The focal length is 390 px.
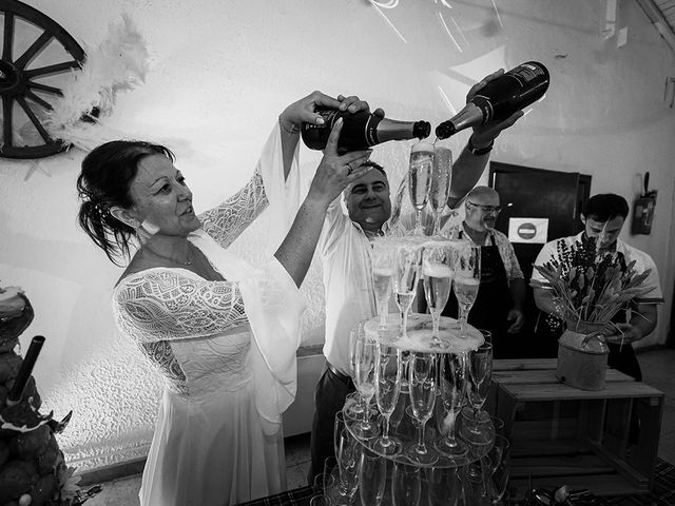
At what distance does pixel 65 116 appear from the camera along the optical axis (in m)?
2.01

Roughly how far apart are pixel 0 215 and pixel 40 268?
32 centimetres

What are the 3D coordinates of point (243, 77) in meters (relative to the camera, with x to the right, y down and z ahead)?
(-0.60, -1.11, 2.43)

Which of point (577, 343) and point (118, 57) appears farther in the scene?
point (118, 57)

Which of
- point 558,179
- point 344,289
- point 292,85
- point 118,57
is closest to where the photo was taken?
point 344,289

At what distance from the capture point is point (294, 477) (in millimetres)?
2461

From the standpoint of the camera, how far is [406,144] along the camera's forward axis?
10.0 ft

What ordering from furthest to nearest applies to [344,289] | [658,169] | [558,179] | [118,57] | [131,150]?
[658,169] > [558,179] > [118,57] > [344,289] > [131,150]

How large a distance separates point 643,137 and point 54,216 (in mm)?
5823

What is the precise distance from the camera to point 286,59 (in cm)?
255

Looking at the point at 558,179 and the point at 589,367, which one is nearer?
the point at 589,367

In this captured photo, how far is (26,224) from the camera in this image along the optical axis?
2045 millimetres

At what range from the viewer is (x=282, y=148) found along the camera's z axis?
4.16 feet

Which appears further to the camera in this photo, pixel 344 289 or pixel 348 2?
pixel 348 2

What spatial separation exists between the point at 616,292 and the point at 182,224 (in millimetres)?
1356

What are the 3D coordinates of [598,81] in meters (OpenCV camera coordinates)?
(2.77, -1.82, 4.09)

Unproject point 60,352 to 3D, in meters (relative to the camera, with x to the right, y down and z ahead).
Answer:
(-1.57, 0.56, 2.18)

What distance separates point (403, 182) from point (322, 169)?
1.05 feet

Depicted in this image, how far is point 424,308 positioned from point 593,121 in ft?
11.6

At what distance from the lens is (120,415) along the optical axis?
234 cm

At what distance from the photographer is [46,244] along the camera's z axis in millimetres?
2104

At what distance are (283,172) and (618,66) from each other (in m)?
4.75

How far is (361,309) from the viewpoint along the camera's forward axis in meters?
1.67
